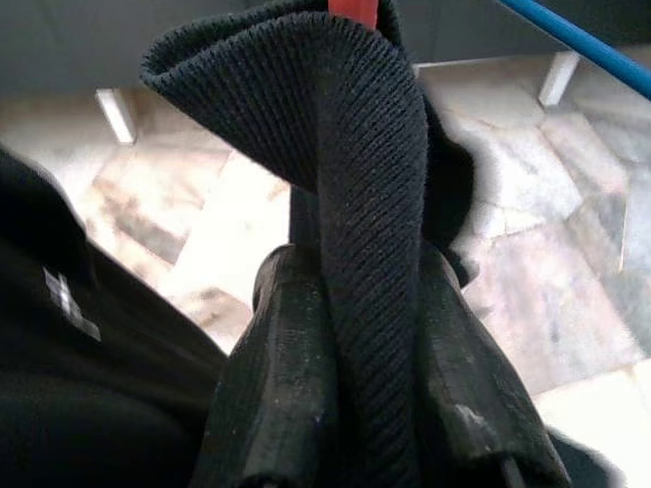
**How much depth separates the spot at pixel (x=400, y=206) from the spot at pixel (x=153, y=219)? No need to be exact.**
Just about 96 cm.

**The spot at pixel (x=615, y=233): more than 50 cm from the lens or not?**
yes

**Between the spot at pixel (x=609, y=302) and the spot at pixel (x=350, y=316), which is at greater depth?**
The spot at pixel (x=609, y=302) lies farther out.

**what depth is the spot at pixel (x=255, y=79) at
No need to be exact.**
It's roughly 7 cm from the lens.

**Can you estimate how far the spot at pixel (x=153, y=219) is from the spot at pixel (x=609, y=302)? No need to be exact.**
approx 96 cm

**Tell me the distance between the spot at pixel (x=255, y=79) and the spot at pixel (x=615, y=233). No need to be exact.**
Roughly 109 cm in a straight line.

